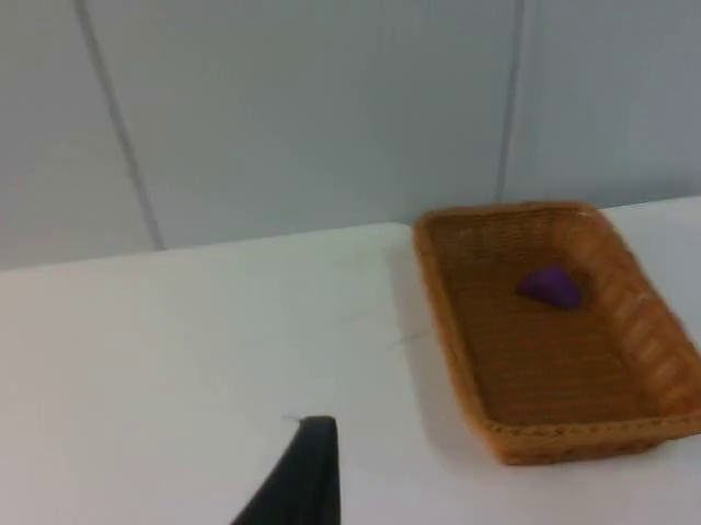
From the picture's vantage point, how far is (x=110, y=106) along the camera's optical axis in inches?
25.34

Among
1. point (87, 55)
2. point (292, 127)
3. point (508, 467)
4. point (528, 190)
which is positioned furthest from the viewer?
point (528, 190)

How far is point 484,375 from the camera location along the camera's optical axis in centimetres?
60.3

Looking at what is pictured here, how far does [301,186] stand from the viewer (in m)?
0.755

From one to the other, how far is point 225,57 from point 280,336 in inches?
10.65

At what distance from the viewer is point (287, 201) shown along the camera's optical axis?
762mm

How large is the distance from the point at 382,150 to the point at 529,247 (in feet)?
0.639

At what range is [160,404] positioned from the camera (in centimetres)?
58.5

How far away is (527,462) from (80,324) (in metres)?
0.438

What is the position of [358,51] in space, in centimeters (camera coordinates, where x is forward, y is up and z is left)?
(67.2, 22.2, -0.4)

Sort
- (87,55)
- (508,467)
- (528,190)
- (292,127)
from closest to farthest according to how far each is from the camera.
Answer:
1. (508,467)
2. (87,55)
3. (292,127)
4. (528,190)

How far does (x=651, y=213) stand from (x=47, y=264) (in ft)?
2.270

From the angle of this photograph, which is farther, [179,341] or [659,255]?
[659,255]

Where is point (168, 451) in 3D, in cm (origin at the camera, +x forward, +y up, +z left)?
(54.8, -14.3, 15.1)

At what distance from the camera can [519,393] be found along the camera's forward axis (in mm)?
587

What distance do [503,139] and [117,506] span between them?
21.38 inches

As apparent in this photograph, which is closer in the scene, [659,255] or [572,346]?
[572,346]

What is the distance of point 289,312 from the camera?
2.209 ft

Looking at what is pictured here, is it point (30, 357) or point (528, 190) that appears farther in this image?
point (528, 190)

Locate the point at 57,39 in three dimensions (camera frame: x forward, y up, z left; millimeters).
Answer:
(591, 205, 259)

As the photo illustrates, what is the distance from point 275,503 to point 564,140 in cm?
73.1

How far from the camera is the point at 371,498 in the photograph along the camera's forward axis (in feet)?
1.680

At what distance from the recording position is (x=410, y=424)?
1.851 ft
